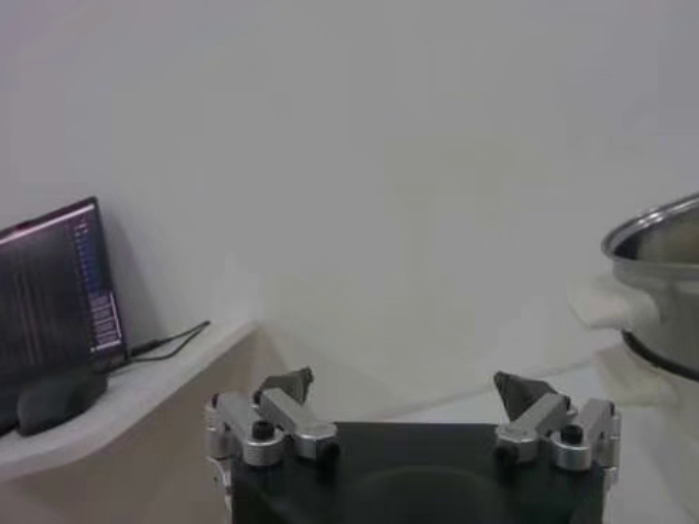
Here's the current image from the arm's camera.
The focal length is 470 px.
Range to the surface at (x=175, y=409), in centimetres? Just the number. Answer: 77.7
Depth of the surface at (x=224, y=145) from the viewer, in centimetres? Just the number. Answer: 70.3
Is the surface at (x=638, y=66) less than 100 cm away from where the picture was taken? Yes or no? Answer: Yes
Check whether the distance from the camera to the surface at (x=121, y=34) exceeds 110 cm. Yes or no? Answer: No
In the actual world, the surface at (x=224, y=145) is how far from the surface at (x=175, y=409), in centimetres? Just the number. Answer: 42.6
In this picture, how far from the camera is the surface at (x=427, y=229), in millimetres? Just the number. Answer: 649
